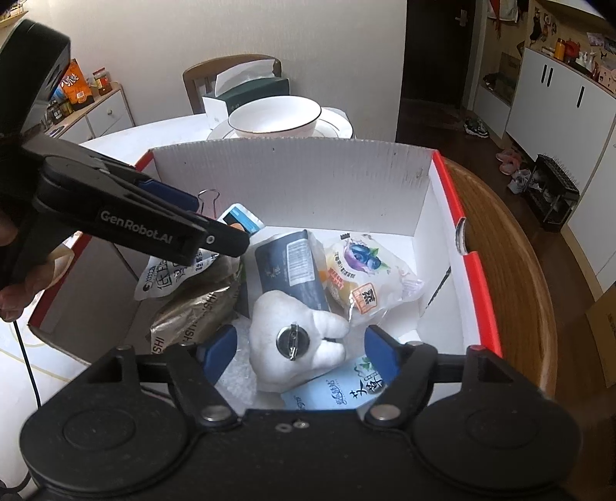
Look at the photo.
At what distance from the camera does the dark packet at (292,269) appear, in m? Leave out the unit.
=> 0.197
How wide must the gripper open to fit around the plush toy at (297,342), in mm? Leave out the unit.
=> 56
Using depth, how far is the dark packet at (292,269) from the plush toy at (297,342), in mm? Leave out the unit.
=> 59
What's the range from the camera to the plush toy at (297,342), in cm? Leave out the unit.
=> 15.3
